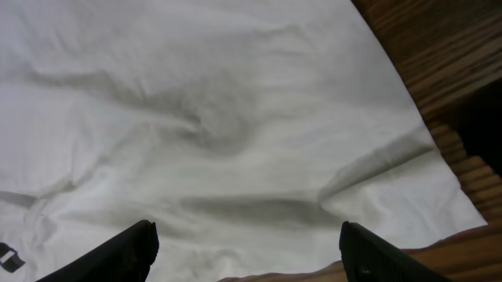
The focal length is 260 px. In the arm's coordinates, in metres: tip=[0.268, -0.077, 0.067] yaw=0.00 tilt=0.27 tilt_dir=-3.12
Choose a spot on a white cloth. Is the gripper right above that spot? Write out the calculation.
White cloth: pixel (212, 117)
Spot straight below the gripper: (283, 143)
Offset right in the picture ≈ -0.049 m
Offset up in the picture ≈ 0.012 m
Picture right, in the arm's axes = (cos(yaw), sin(yaw)) = (cos(0.00), sin(0.00)) = (1.000, 0.000)
Picture up, in the arm's axes = (-sin(yaw), cos(yaw)) = (0.000, 1.000)
Move = offset right × picture right + offset up × picture up = -0.049 × (1.000, 0.000) + 0.012 × (0.000, 1.000) = (-0.049, 0.012) m
Goal = tip + move = (0.268, -0.077) + (-0.049, 0.012) = (0.219, -0.065) m
Length of the move = √((-0.049)² + 0.012²) = 0.050 m
Lined up (within 0.02 m)? 0.050 ≥ 0.02, so no
